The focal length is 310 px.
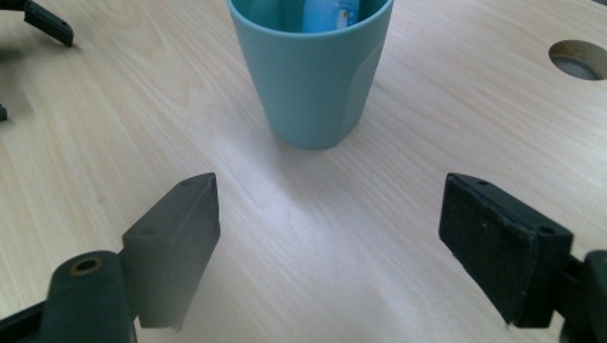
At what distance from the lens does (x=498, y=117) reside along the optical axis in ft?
0.761

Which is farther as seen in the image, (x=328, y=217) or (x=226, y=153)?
(x=226, y=153)

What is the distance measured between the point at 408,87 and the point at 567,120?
0.116 meters

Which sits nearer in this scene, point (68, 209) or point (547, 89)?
point (68, 209)

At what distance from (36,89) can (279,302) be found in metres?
0.292

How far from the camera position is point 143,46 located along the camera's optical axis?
0.300m

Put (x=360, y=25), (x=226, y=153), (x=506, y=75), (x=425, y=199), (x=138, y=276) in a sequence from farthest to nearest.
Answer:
(x=506, y=75)
(x=226, y=153)
(x=425, y=199)
(x=360, y=25)
(x=138, y=276)

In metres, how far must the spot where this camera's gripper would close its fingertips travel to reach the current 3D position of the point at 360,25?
0.076

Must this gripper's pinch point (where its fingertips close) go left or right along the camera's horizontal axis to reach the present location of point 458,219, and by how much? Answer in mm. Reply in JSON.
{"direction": "right", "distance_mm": 36}

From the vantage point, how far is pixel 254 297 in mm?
178

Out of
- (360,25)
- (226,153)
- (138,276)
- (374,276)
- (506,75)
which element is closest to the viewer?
(138,276)

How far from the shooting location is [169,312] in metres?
0.068

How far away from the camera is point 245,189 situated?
0.213 m

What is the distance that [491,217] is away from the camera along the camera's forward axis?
0.075 m

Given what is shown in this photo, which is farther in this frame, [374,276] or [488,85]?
[488,85]

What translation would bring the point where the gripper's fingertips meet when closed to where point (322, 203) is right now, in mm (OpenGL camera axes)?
(4, -15, -92)

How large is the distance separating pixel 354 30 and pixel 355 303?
0.463 feet

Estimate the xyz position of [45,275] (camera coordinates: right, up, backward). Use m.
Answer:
(-0.159, -0.065, -0.191)

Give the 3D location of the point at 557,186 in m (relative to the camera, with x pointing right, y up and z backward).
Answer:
(0.166, -0.010, -0.202)

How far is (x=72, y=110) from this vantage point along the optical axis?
26.3cm

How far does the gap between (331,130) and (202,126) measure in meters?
0.104

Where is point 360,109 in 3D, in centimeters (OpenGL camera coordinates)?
(4.0, 4.3, -21.6)

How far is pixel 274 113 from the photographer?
0.658 ft

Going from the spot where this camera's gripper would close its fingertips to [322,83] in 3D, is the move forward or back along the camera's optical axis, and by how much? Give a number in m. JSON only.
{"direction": "forward", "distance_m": 0.049}

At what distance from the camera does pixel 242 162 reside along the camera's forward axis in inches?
8.83

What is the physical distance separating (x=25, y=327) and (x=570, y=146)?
290 millimetres

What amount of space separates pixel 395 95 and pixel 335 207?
110mm
